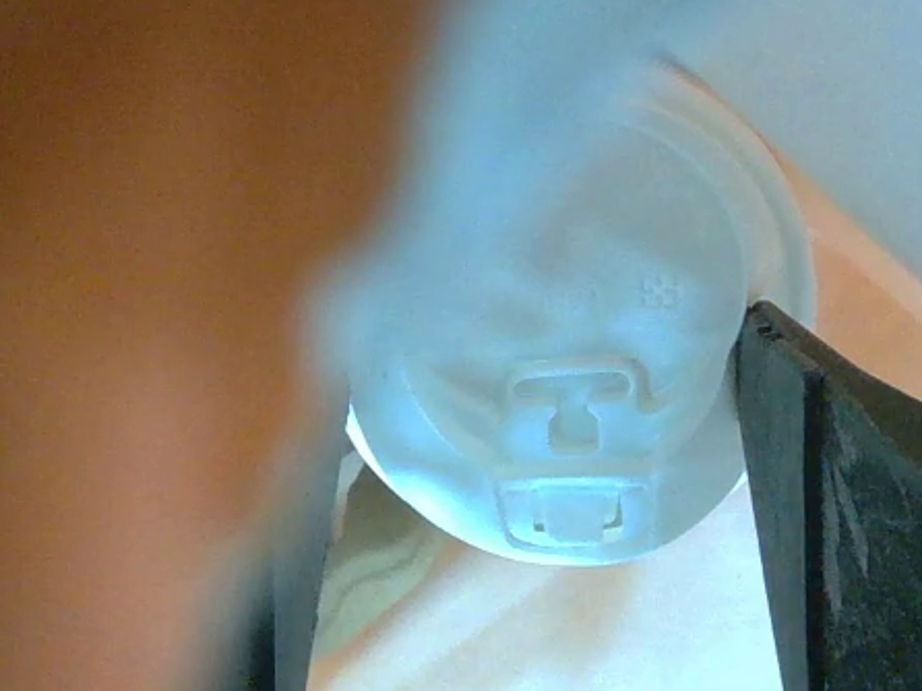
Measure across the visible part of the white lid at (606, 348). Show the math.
True size ≈ 7.8 cm
Opposite edges: (389, 484), (803, 226)
Size in the image = sqrt((803 - 389)^2 + (484 - 226)^2) = 488 px
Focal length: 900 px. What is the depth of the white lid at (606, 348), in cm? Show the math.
Depth = focal length * true size / size in the image = 900 * 7.8 / 488 = 14.4 cm
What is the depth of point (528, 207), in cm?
13.8
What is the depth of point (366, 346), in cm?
14.1
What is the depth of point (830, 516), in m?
0.09
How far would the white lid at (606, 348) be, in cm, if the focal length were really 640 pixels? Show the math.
Depth = focal length * true size / size in the image = 640 * 7.8 / 488 = 10.2 cm
